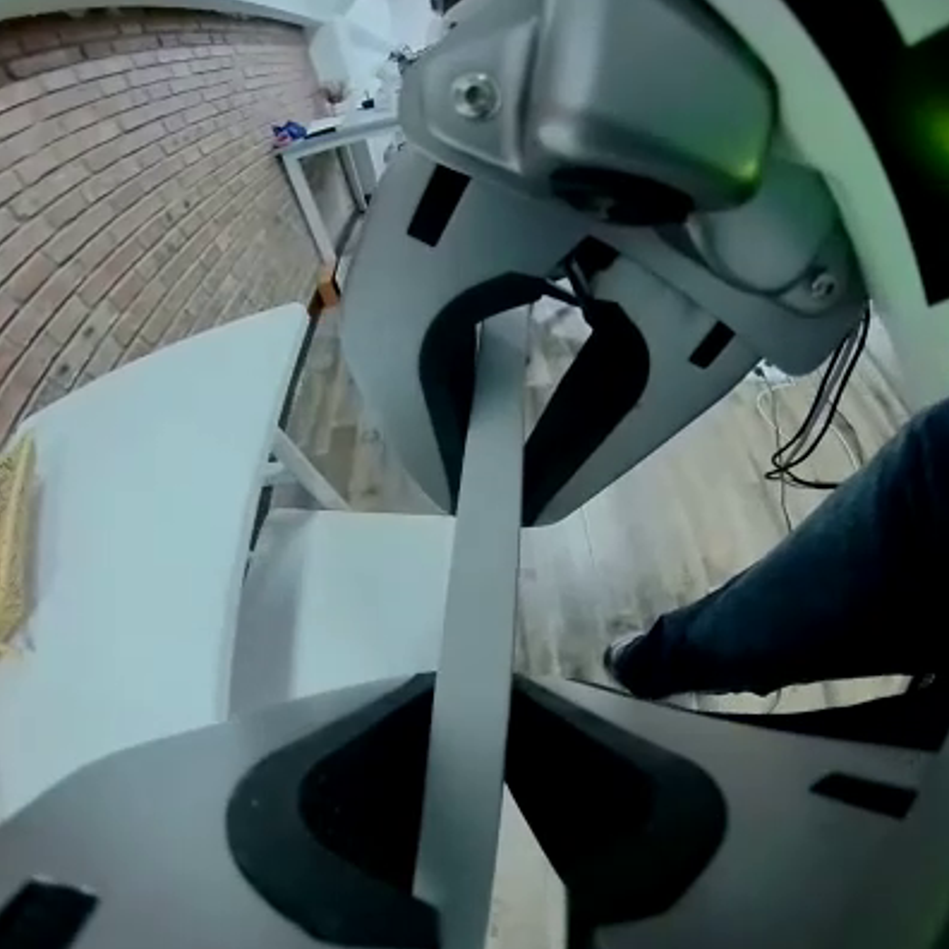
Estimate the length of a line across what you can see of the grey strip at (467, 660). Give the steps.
Real span: about 1.8 cm
Endpoints: (440, 657), (511, 665)
Apparent span = sqrt((511 - 440)^2 + (665 - 657)^2) = 71 px
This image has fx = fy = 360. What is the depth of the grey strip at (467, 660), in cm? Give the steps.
Depth = focal length * real span / apparent span = 360 * 1.8 / 71 = 9.1 cm
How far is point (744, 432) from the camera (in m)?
1.029
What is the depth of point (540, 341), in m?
1.372
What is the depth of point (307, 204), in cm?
141.6
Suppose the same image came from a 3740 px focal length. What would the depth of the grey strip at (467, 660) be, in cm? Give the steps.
Depth = focal length * real span / apparent span = 3740 * 1.8 / 71 = 94.8 cm
